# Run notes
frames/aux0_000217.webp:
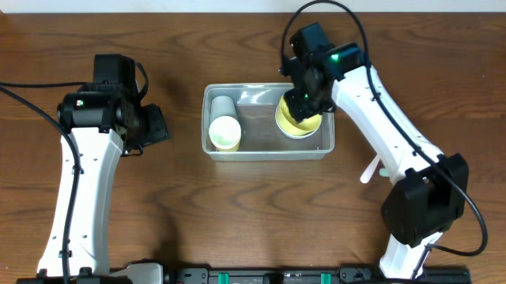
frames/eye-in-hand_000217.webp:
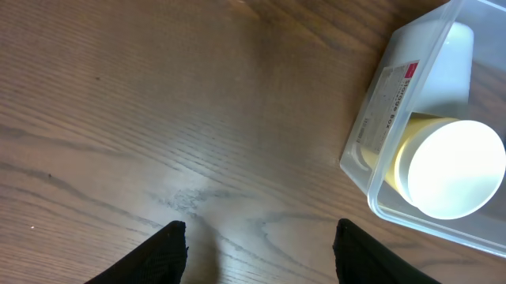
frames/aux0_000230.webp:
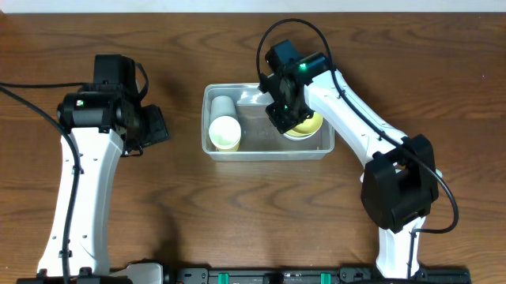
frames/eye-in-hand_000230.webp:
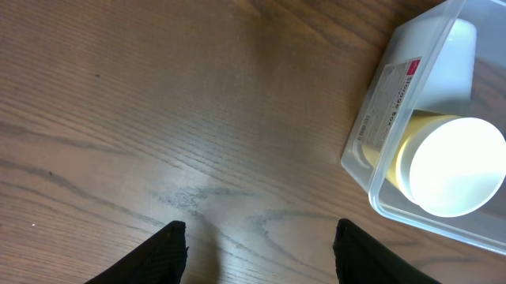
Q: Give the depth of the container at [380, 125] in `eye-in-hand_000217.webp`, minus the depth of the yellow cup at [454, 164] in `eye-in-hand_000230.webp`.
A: 3.2 cm
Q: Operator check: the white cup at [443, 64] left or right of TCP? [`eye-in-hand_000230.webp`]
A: right
